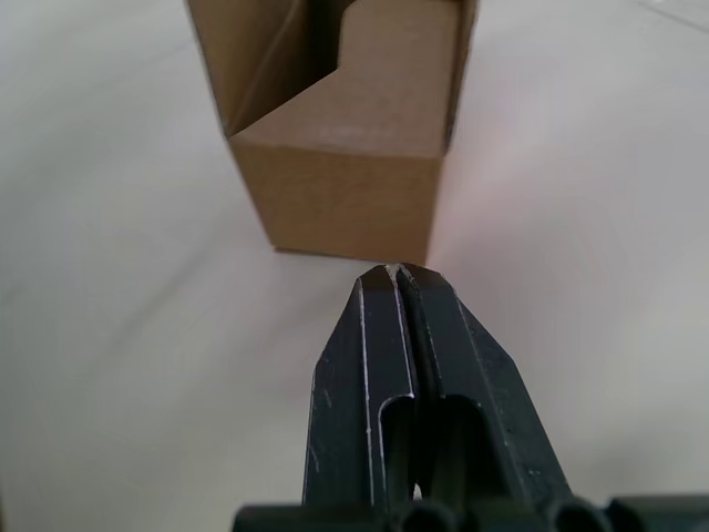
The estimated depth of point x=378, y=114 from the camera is 13.1 cm.
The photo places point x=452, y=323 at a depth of 6.9 cm.
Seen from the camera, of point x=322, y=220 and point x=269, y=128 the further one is point x=322, y=220.
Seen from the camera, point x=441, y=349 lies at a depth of 6.4 cm.
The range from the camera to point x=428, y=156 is 12.9 cm.
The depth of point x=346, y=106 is 13.1 cm.
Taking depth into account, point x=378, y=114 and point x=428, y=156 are 2.0 cm apart.
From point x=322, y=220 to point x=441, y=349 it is 10.0 cm.
